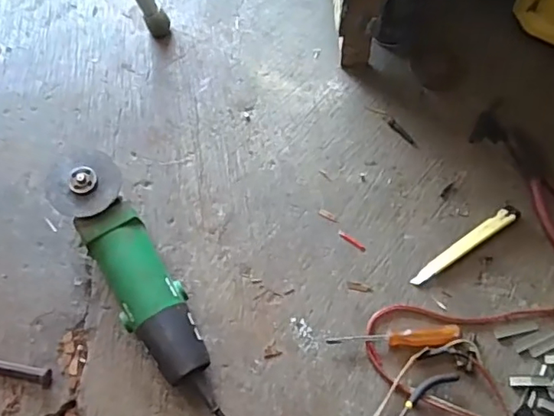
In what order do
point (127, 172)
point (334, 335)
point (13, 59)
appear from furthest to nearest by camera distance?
1. point (13, 59)
2. point (127, 172)
3. point (334, 335)

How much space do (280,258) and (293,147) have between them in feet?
0.495

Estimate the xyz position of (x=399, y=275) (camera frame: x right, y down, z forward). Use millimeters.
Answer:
(141, 78, 633)

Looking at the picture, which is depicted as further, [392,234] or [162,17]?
[162,17]

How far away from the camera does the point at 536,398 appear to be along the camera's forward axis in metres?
0.577

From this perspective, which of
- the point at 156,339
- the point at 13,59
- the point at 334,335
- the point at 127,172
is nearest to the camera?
the point at 156,339

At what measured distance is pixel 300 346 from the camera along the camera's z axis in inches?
23.65

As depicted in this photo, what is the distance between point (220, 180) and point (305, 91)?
0.565 feet

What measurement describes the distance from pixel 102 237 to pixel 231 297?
0.512 feet

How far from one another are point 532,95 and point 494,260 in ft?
0.836

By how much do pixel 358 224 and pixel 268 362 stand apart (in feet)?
0.632

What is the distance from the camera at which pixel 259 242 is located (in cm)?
64.9

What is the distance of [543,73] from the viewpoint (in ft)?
2.490

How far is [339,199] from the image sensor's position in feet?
2.211

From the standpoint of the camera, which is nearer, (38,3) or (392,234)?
(392,234)

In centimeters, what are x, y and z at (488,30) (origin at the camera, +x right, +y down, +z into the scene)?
(30.9, -26.0, 80.5)

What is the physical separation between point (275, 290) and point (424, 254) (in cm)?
18.0

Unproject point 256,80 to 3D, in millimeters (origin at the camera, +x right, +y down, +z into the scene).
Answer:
(-27, -172, 743)

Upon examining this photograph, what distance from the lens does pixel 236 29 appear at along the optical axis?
775 mm

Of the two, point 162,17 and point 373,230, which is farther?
point 162,17

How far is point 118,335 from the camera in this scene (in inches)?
23.77

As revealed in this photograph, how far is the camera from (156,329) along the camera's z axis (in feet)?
1.816

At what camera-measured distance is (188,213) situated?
0.663 m
